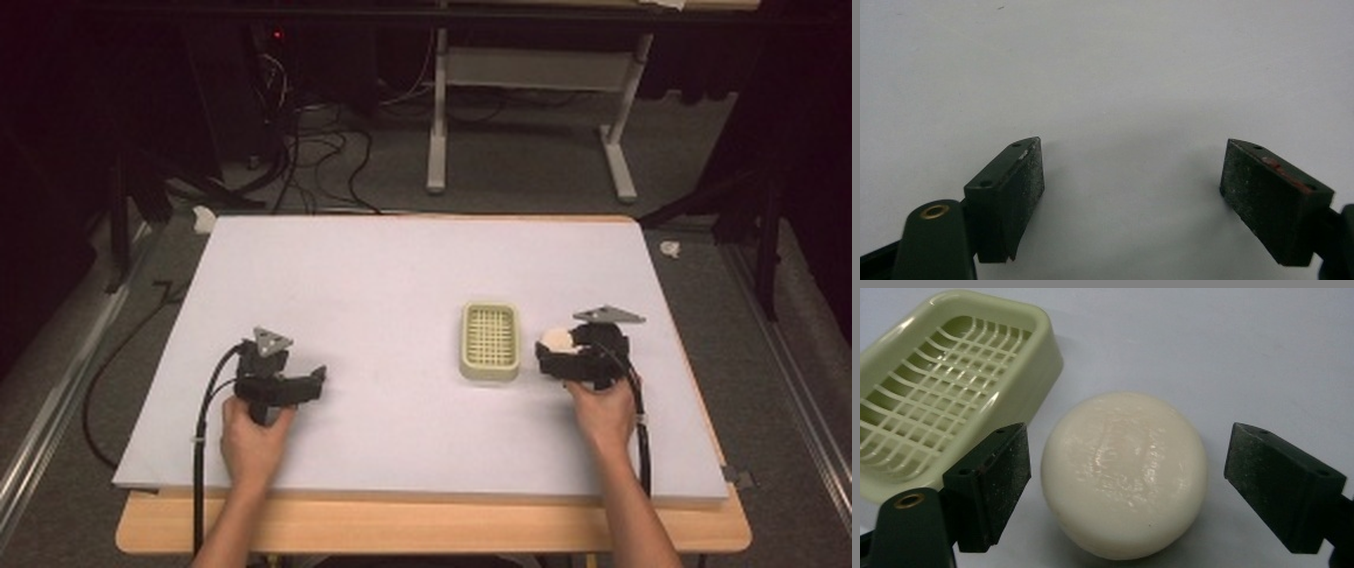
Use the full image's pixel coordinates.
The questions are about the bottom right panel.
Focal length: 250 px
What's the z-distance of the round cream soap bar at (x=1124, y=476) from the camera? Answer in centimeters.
It's about 9.0cm away.
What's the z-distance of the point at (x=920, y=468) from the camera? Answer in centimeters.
It's about 11.5cm away.
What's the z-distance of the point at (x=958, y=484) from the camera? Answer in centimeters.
It's about 6.2cm away.
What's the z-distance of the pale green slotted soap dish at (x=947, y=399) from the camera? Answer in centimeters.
It's about 13.5cm away.
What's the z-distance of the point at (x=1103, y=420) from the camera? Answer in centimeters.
It's about 10.2cm away.
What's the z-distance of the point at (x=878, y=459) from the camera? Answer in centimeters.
It's about 11.7cm away.
